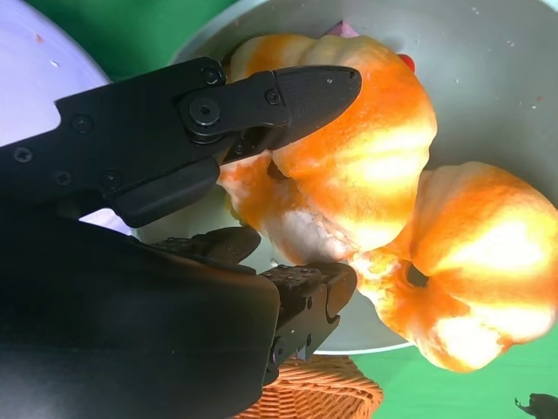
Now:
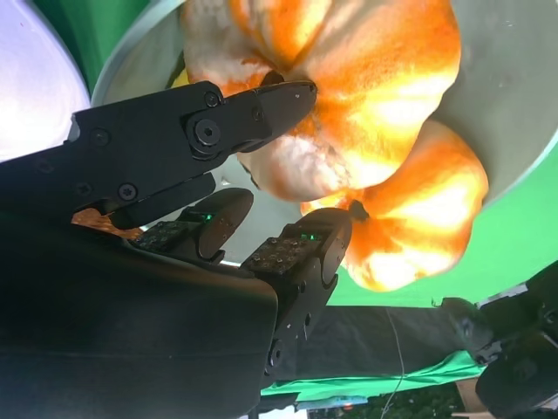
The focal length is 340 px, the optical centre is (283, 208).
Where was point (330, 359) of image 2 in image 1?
out of view
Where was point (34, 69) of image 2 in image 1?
hidden
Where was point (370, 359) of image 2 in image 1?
out of view
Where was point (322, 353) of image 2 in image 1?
out of view
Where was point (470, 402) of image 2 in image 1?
out of view
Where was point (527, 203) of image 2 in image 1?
out of view
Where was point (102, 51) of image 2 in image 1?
hidden
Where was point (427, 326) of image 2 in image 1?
out of view
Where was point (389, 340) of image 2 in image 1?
out of view
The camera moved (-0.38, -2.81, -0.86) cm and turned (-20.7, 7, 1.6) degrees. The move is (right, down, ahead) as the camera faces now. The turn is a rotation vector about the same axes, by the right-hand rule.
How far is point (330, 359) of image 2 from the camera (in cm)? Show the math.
Same point in image 1: out of view, so can't triangulate
Depth: about 91.7 cm
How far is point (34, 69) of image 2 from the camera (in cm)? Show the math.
Same point in image 1: hidden, so can't triangulate
Depth: about 17.4 cm
